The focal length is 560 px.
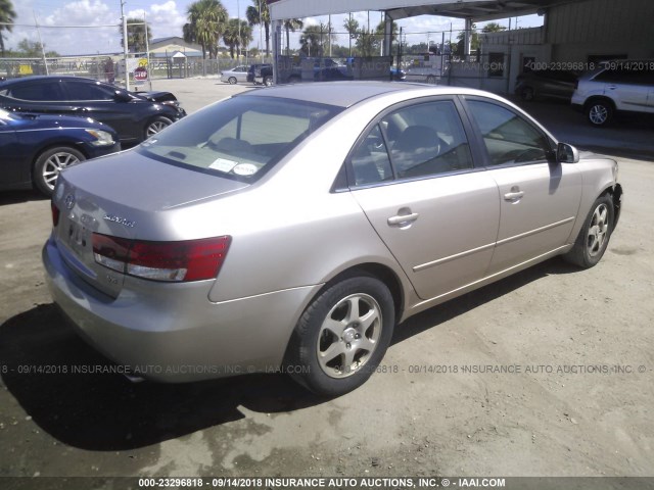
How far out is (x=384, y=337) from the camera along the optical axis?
3.23 meters

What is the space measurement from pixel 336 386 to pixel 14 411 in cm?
168

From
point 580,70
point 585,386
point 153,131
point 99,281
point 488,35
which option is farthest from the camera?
point 488,35

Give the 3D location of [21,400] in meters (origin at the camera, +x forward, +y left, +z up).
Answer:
(2.97, 1.63, -0.83)

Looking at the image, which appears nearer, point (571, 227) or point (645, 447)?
point (645, 447)

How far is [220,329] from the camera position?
2.46 meters

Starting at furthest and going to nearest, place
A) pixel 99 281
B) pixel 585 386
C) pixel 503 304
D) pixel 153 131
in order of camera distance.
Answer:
pixel 153 131, pixel 503 304, pixel 585 386, pixel 99 281

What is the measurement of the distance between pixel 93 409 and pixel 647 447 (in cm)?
282

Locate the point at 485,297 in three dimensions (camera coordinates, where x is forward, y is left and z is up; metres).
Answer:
(4.42, -1.26, -0.42)

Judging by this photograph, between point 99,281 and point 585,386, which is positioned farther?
point 585,386

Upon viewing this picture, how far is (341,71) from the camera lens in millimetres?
24984

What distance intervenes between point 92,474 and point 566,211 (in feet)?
12.2

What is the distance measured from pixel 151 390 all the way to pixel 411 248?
1657 millimetres

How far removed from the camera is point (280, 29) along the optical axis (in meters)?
25.2

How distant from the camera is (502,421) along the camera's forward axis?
2941 millimetres

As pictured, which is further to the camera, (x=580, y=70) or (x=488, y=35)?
(x=488, y=35)

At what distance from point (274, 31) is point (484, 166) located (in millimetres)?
23099

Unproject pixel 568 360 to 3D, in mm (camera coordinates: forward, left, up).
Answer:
(3514, -1528, -733)

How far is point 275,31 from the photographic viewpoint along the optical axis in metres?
24.6

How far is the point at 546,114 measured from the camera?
61.8ft

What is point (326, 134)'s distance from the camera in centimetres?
292

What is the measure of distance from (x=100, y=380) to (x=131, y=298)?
1015mm

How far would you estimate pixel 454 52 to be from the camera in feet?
101
